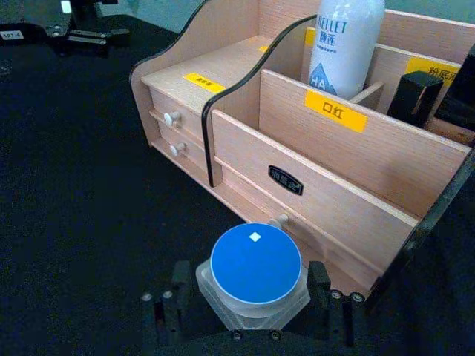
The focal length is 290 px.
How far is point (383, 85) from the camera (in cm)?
23.4
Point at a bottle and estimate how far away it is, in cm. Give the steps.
Position in the image: (349, 24)
Edges: (316, 35), (373, 52)
Size in the image = sqrt((373 - 316)^2 + (52 - 35)^2) = 59 px
Real size ≈ 4.2 cm
Distance = focal length * real size / size in the image = 290 * 4.2 / 59 = 20.6 cm
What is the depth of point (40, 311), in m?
0.21
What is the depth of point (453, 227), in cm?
24.7
